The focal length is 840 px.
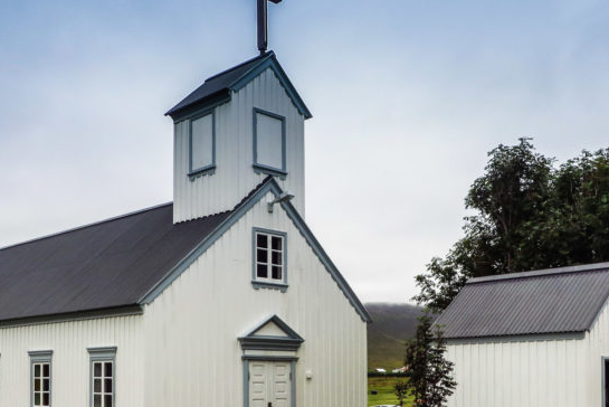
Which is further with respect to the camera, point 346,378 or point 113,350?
point 346,378

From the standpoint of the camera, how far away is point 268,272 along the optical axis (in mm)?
20598

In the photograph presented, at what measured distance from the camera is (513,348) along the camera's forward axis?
644 inches

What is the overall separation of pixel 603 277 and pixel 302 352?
770 cm

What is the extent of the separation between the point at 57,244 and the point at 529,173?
16.6 metres

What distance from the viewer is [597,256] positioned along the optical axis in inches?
951

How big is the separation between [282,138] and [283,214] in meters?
2.18

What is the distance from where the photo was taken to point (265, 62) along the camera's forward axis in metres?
21.9

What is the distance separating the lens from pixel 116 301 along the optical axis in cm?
1865

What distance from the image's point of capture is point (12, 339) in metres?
23.0

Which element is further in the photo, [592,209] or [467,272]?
[467,272]

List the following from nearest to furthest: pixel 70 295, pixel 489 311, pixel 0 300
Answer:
pixel 489 311
pixel 70 295
pixel 0 300

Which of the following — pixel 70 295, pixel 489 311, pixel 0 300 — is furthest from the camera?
pixel 0 300

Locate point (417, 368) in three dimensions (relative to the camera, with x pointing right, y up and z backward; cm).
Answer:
(217, -317, -1616)

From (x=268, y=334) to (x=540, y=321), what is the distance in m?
6.71

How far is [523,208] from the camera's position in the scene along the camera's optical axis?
29.3 m

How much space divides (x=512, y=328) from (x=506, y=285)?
1.94 m

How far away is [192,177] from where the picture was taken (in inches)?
856

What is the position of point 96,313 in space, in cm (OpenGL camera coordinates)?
(-483, -255, -1942)

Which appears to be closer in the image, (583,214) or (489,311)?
(489,311)

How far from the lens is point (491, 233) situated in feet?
99.0

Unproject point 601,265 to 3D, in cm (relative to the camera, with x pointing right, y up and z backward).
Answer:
(599, -125, -1705)

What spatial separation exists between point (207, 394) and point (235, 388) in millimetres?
824
